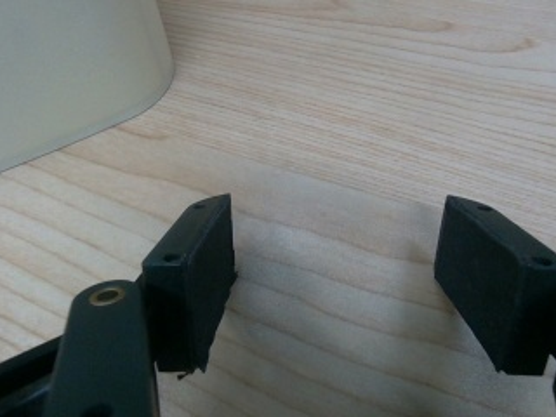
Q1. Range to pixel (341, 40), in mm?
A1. 158 mm

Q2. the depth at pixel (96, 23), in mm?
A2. 112 mm

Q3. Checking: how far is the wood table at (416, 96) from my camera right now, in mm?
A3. 140 mm

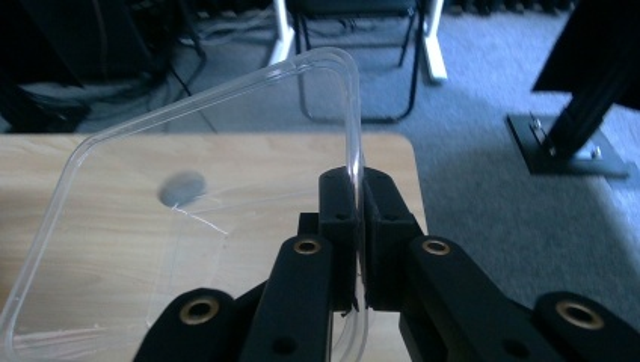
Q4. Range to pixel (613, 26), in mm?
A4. 877 mm

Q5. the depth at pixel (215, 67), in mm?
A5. 1669 mm

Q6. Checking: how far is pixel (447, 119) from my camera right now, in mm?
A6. 1291 mm

